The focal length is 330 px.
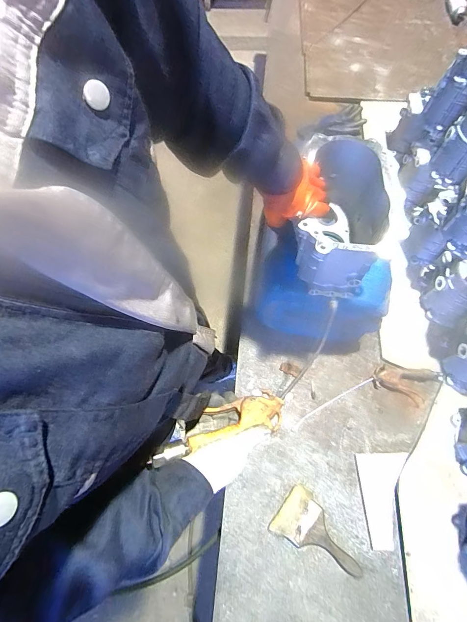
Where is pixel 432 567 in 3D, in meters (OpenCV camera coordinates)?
(0.397, 0.512, 0.662)

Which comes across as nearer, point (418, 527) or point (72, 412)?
point (72, 412)

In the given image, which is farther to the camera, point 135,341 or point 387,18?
point 387,18

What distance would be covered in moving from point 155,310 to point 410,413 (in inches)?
30.89

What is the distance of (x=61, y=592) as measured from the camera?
26.9 centimetres

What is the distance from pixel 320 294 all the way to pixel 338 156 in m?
0.276

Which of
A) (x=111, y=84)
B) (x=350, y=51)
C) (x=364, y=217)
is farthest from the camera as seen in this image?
(x=350, y=51)

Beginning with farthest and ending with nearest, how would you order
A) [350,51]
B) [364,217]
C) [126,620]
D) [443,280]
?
[350,51] > [126,620] > [443,280] > [364,217]

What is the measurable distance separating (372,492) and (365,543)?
0.321ft

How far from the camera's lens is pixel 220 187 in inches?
58.94

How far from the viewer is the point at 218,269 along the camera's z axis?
148.9 cm

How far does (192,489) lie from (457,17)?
192.0cm

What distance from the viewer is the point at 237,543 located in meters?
0.703

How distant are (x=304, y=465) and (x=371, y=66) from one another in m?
1.404

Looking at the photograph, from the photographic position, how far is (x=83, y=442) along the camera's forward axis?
18.6cm

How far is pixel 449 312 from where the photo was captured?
83.4cm

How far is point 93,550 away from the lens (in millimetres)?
287

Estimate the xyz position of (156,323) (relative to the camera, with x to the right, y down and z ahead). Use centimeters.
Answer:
(-5.2, 0.8, 22.4)

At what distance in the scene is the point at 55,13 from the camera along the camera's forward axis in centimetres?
15.1

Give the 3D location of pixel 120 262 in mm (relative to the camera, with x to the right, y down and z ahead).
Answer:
(-58, -25, 171)

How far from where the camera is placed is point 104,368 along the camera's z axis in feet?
0.630

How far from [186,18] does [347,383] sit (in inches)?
30.59

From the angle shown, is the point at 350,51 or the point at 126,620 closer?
the point at 126,620
